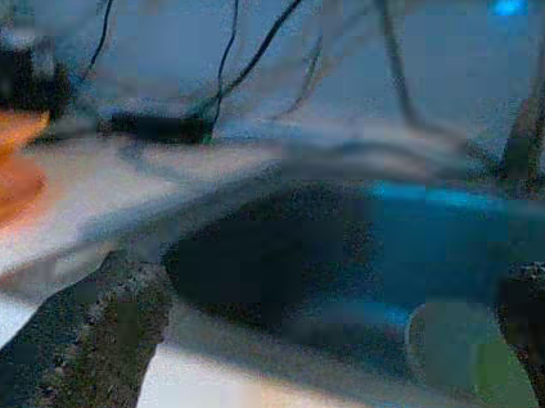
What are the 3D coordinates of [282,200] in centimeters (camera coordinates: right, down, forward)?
(1.0, -0.3, 53.5)

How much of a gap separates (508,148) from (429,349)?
0.226m

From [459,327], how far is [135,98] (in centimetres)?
55.8

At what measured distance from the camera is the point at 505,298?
0.327ft

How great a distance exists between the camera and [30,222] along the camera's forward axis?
40.4 cm

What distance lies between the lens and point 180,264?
39.1 cm

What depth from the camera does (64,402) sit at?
0.064 meters

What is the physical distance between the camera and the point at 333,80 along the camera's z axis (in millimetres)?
646

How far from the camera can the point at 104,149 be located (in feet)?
2.134

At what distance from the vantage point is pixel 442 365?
43.3cm

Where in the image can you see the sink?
[315,268]

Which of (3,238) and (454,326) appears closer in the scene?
(3,238)

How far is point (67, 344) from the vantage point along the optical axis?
0.067 m

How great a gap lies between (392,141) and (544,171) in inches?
6.86

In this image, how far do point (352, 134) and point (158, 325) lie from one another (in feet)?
1.910

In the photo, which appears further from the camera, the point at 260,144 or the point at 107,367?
the point at 260,144

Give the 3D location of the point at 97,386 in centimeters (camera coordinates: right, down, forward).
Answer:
(-2.4, 2.5, 7.2)
